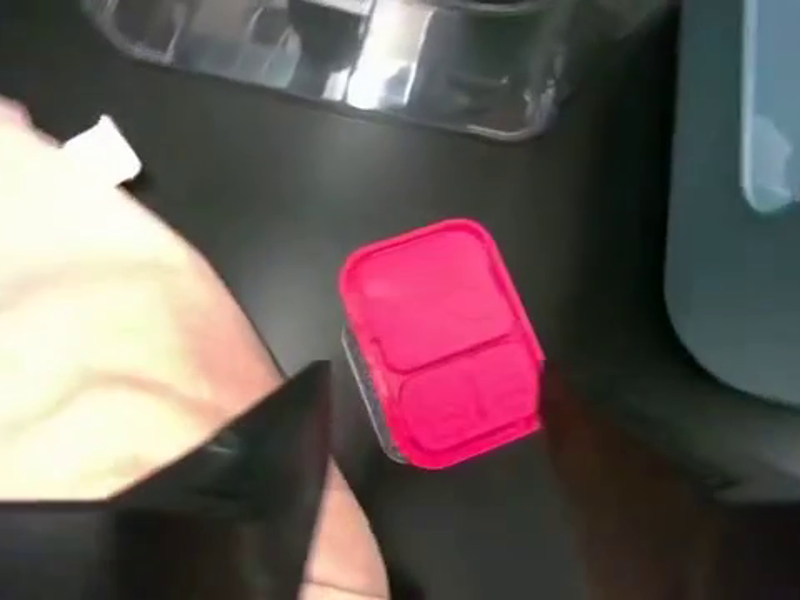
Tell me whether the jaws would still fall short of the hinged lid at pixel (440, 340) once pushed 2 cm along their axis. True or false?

true

